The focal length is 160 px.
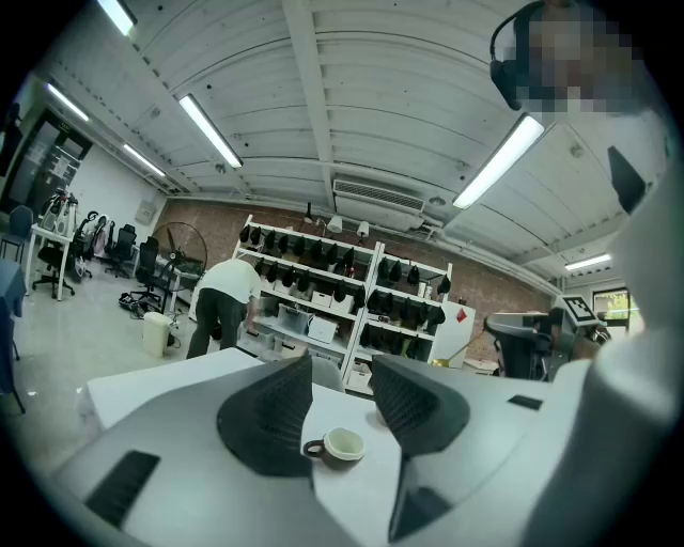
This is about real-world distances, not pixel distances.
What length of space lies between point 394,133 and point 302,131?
114.9 centimetres

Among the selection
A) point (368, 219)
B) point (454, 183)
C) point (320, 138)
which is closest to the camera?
point (320, 138)

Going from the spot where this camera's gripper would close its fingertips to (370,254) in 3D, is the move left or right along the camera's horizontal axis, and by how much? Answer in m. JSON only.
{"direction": "right", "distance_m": 0.364}

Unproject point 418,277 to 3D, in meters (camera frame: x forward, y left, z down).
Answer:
(1.976, -0.975, 0.015)

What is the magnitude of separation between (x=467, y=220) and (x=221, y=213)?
5310 mm

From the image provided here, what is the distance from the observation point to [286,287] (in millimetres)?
2172

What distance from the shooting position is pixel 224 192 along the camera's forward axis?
336.3 cm

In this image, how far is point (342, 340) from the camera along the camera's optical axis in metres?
2.337

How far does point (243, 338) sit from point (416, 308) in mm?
2519

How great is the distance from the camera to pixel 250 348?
81.76 inches

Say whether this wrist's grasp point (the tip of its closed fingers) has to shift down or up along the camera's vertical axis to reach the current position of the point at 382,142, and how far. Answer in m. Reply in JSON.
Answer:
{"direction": "up", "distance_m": 1.643}

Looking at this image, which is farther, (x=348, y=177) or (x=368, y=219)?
(x=368, y=219)

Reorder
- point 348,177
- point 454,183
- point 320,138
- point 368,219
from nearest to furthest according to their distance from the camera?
1. point 320,138
2. point 454,183
3. point 348,177
4. point 368,219

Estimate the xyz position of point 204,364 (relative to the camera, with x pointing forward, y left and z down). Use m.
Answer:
(0.480, 0.555, 0.357)

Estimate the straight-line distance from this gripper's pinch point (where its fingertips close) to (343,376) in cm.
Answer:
221.1

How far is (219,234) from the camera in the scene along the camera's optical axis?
10.581ft

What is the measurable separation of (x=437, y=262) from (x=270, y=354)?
3.165 m

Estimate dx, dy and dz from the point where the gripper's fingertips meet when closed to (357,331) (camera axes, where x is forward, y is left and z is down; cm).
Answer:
(187.8, -17.6, 65.7)

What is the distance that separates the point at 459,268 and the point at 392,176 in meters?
2.121

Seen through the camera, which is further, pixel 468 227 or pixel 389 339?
pixel 468 227

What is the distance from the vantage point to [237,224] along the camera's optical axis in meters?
3.212

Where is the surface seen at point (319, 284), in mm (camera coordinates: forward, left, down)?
(2553, 384, 139)

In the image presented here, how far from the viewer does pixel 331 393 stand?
61.4 centimetres

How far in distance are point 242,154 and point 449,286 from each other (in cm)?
393.6

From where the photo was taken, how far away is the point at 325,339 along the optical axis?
2021mm

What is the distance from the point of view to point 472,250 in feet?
7.995

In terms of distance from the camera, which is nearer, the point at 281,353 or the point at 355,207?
the point at 281,353
